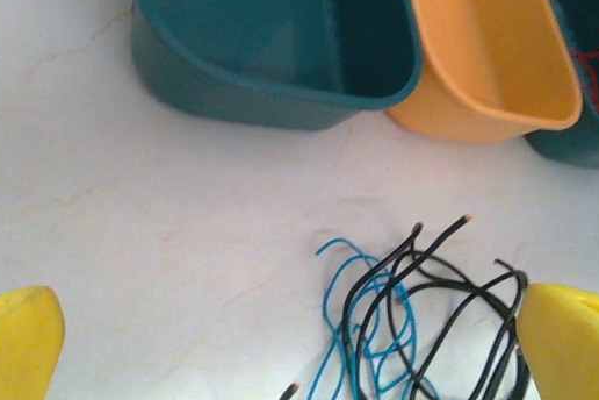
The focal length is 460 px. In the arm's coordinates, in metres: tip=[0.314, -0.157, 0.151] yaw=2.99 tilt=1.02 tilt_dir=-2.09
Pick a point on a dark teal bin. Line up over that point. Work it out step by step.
Dark teal bin: pixel (274, 20)
Spot straight below the gripper: (137, 342)
Gap right in the picture ≈ 0.061 m
Gap up in the picture ≈ 0.197 m
Picture right, in the arm's axes = (cos(yaw), sin(yaw)) = (cos(2.99), sin(2.99)) = (-0.989, 0.151)
Picture up, in the arm's axes = (-sin(yaw), cos(yaw)) = (-0.151, -0.989)
Move = gap right × picture right + gap up × picture up = 0.061 × (-0.989, 0.151) + 0.197 × (-0.151, -0.989) = (-0.090, -0.186) m
New position = tip + move = (0.314, -0.157) + (-0.090, -0.186) = (0.224, -0.343) m
Distance to move = √((-0.090)² + (-0.186)²) = 0.207 m
Lined up to begin with (within 0.02 m)? 0.207 ≥ 0.02, so no
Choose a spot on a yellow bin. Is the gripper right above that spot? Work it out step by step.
Yellow bin: pixel (498, 80)
Spot straight below the gripper: (137, 342)
Gap right in the picture ≈ 0.273 m
Gap up in the picture ≈ 0.211 m
Picture right, in the arm's axes = (cos(yaw), sin(yaw)) = (cos(2.99), sin(2.99)) = (-0.989, 0.151)
Picture up, in the arm's axes = (-sin(yaw), cos(yaw)) = (-0.151, -0.989)
Move = gap right × picture right + gap up × picture up = 0.273 × (-0.989, 0.151) + 0.211 × (-0.151, -0.989) = (-0.302, -0.167) m
New position = tip + move = (0.314, -0.157) + (-0.302, -0.167) = (0.012, -0.324) m
Distance to move = √((-0.302)² + (-0.167)²) = 0.345 m
Lined up (within 0.02 m)? 0.345 ≥ 0.02, so no
